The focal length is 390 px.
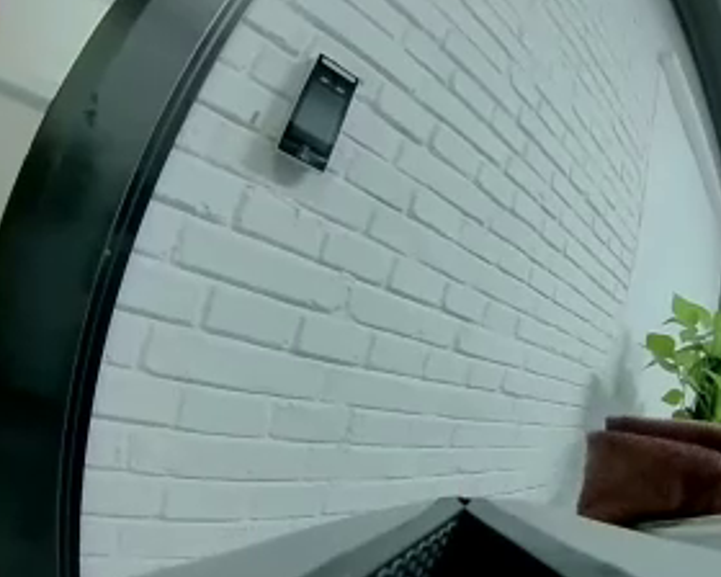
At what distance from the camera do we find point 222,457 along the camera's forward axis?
0.502 meters

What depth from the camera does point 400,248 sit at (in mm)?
637

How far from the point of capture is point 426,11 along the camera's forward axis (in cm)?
62.1

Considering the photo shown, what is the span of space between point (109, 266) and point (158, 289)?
65 mm

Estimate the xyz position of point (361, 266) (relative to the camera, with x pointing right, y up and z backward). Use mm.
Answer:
(1, 34, -602)

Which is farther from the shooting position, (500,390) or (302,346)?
(500,390)

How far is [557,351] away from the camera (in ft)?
3.038

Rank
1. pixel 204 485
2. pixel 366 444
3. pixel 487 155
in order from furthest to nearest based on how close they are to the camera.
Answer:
pixel 487 155
pixel 366 444
pixel 204 485

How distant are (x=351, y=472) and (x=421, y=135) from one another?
57.8cm

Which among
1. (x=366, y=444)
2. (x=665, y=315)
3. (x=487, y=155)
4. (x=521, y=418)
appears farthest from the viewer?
(x=665, y=315)

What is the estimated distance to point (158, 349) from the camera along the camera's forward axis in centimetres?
46.1

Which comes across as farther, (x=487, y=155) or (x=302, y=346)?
(x=487, y=155)

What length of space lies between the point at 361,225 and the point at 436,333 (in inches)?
9.55

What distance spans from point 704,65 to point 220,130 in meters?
3.051

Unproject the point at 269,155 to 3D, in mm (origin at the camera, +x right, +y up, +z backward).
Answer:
(-124, 174, -515)

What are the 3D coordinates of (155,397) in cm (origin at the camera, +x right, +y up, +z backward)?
(-25.3, -12.7, -46.0)

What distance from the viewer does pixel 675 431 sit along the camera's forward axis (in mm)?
131

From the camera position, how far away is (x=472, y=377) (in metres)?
0.753

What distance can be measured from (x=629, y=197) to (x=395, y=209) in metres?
1.034

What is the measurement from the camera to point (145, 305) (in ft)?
1.484

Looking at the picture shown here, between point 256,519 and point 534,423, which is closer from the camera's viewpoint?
point 256,519

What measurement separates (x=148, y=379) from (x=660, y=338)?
147.8 centimetres

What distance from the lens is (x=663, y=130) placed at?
133.8 centimetres
